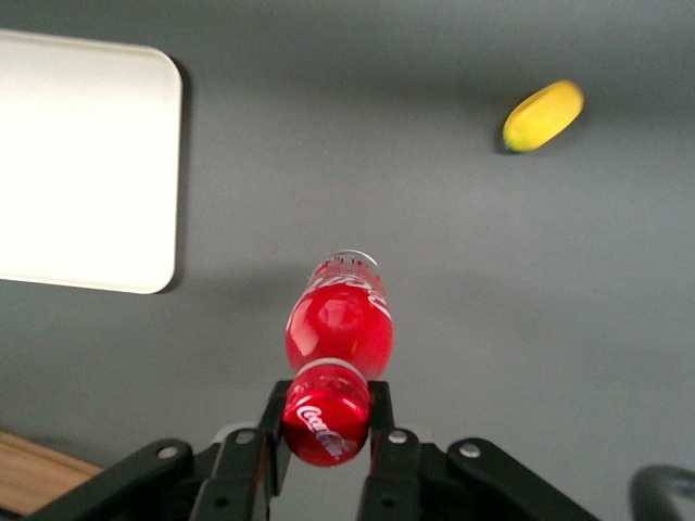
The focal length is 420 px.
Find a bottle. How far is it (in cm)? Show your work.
Pixel: (339, 337)
Edges: (288, 356), (388, 359)
Apparent span = √((388 - 288)² + (359 - 356)²) = 100 px
Actual span ≈ 4.3 cm
Distance from the camera = focal length · actual span / apparent span = 420 · 4.3 / 100 = 18.1 cm
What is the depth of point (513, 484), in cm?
8.8
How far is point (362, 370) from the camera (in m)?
0.164
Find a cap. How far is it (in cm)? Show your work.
Pixel: (329, 401)
Edges: (326, 358), (326, 466)
Apparent span = 466 - 358 = 108 px
Actual span ≈ 3.2 cm
Distance from the camera = focal length · actual span / apparent span = 420 · 3.2 / 108 = 12.4 cm
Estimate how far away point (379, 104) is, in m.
0.459
